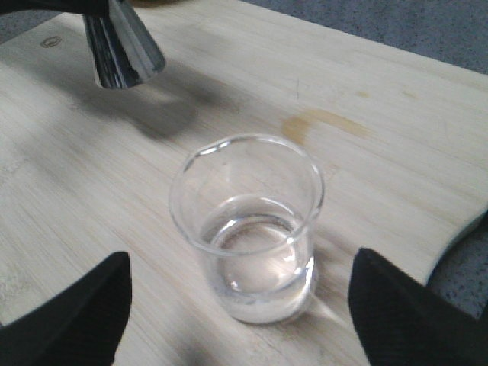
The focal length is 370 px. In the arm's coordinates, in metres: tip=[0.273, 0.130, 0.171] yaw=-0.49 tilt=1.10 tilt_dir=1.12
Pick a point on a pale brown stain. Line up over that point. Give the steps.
Pale brown stain: at (295, 127)
Where the gripper would land: (258, 324)
Gap right in the picture ≈ 0.027 m
Gap up in the picture ≈ 0.114 m
Picture right, in the arm's axes = (cos(yaw), sin(yaw)) = (cos(-0.49), sin(-0.49)) = (0.882, -0.471)
Picture up, in the arm's axes = (-sin(yaw), cos(yaw)) = (0.471, 0.882)
Move = gap right × picture right + gap up × picture up = 0.027 × (0.882, -0.471) + 0.114 × (0.471, 0.882) = (0.078, 0.088) m
Goal = tip + move = (0.273, 0.130) + (0.078, 0.088) = (0.351, 0.218) m
Distance to move = √(0.078² + 0.088²) = 0.118 m
Lined up to begin with (within 0.02 m)? 0.118 ≥ 0.02, so no
